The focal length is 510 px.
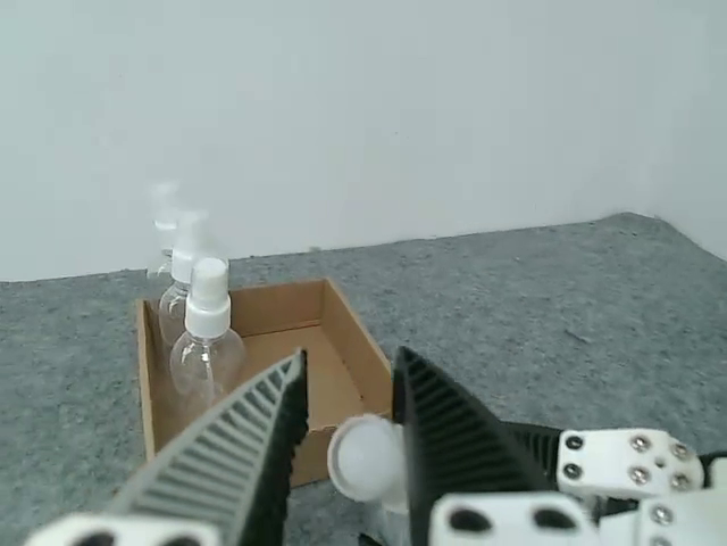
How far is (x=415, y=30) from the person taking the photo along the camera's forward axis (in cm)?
53.8

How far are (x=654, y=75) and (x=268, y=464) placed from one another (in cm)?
81.6

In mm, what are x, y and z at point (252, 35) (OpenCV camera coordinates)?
(-101, -224, 479)

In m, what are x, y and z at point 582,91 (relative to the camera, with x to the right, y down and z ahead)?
(0.289, -0.242, 0.675)

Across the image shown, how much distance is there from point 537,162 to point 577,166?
78 millimetres

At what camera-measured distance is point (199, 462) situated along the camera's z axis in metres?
0.088

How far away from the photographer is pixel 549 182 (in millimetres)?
737

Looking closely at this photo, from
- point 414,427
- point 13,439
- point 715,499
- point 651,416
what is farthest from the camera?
point 651,416

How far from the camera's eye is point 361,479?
6.54 inches

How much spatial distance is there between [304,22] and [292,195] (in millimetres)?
177

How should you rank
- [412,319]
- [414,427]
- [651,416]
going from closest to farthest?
[414,427] < [651,416] < [412,319]

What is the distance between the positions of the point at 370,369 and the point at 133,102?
323mm

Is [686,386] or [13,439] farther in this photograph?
[686,386]

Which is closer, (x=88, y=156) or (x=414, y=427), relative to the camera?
(x=414, y=427)

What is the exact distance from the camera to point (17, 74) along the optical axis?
42.3 centimetres

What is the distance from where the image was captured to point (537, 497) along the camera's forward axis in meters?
0.076

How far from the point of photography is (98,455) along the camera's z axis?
1.139ft

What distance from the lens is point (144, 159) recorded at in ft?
1.635

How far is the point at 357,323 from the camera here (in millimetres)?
418

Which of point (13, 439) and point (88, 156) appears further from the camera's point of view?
point (88, 156)

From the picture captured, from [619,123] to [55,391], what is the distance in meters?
0.757

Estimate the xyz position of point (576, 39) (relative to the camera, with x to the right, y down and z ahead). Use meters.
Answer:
(0.262, -0.289, 0.627)

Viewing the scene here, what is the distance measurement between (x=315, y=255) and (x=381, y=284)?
96mm
